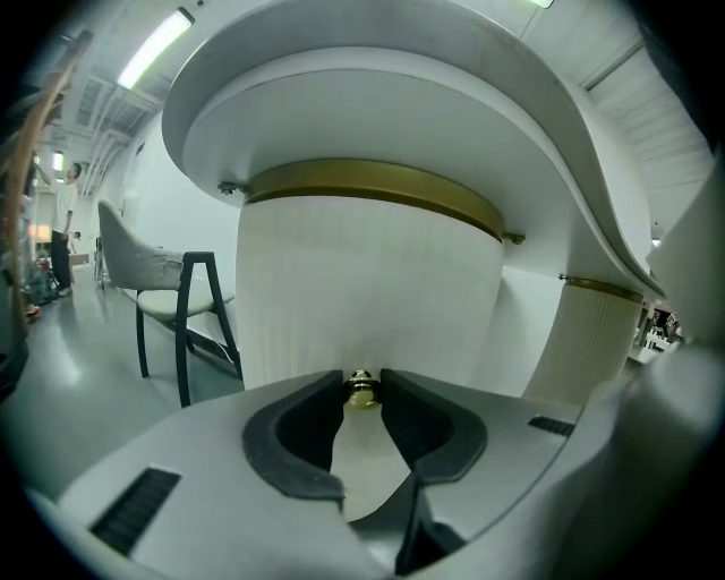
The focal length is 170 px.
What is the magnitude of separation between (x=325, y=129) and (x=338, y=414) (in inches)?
6.84

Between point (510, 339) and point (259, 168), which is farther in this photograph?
point (510, 339)

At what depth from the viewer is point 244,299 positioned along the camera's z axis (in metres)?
0.120

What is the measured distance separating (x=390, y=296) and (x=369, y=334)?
0.027 meters

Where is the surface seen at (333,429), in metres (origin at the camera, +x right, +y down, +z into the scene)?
(-0.016, 0.084, 0.083)

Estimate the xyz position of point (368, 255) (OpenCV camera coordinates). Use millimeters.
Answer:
(4, -19, 100)

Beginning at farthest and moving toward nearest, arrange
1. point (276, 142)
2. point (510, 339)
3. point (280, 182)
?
1. point (510, 339)
2. point (280, 182)
3. point (276, 142)

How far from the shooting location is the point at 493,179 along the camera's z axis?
0.089m

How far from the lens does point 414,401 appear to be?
0.228 feet

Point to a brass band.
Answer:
(375, 181)

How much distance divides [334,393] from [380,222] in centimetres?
10.3

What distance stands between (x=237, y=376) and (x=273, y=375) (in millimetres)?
989

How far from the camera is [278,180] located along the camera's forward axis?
0.108 m

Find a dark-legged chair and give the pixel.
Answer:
(169,307)

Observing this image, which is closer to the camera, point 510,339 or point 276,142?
point 276,142

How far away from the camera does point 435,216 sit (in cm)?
10.2

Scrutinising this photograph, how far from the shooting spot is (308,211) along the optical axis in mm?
100

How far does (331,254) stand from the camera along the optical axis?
0.335ft

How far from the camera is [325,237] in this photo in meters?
0.102
